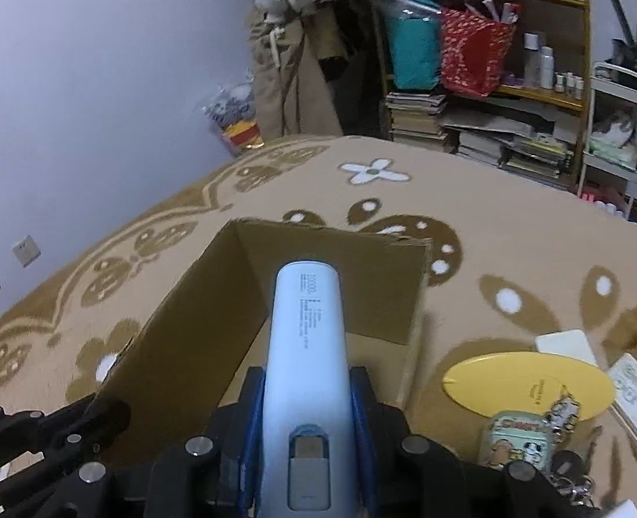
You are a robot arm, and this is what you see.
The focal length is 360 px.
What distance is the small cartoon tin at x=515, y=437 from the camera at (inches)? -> about 7.3in
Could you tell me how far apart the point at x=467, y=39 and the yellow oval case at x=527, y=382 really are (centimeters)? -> about 94.1cm
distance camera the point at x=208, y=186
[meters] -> about 0.594m
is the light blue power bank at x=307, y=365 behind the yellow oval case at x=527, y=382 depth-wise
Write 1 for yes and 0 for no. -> 0
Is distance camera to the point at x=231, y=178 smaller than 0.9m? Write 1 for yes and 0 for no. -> 1
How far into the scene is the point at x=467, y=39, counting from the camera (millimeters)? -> about 788mm
